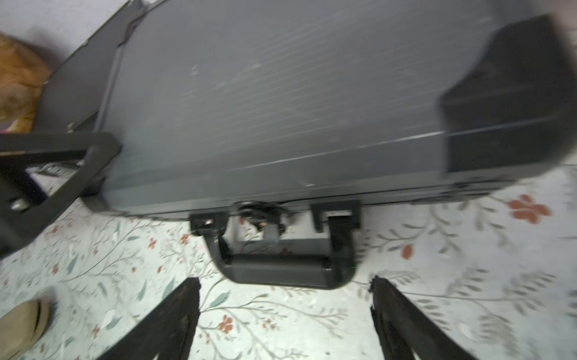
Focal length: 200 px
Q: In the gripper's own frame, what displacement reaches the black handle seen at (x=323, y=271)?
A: right: 2.8cm, down: 4.3cm and forward: 4.6cm
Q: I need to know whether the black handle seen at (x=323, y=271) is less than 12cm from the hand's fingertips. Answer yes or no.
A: yes
